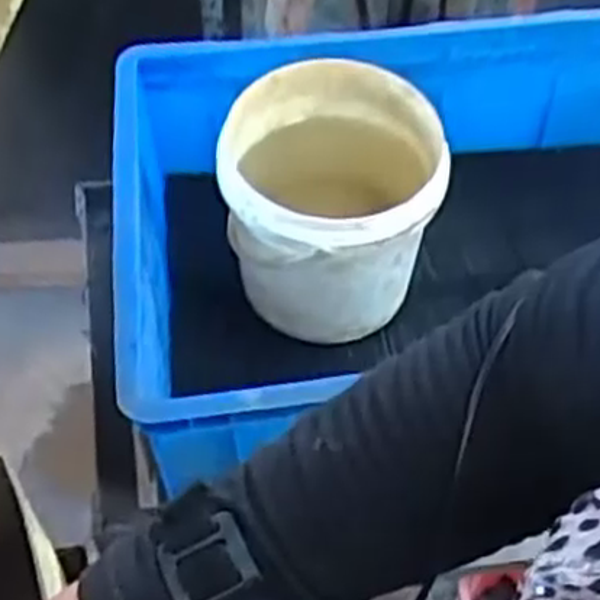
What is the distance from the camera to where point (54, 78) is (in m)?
1.339

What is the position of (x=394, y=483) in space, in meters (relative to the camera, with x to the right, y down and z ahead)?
(0.035, 0.069, 0.368)

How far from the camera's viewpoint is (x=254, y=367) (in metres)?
0.837

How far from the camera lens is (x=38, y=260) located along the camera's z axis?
1628 mm

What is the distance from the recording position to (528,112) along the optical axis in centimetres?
91.0

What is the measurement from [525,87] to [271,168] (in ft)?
0.778

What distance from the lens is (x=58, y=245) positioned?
1.618 m

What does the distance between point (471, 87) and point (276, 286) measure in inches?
10.39

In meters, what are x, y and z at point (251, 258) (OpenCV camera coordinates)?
(-0.036, -0.028, 0.752)

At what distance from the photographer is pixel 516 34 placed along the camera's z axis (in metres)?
0.847

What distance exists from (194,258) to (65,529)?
28.47 inches

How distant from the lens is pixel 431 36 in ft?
2.728

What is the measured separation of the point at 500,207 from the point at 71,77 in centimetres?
66.3

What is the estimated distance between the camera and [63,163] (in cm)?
145.9

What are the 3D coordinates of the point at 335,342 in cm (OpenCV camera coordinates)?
(2.8, 3.6, 80.7)

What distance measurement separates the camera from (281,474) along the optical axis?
0.375m
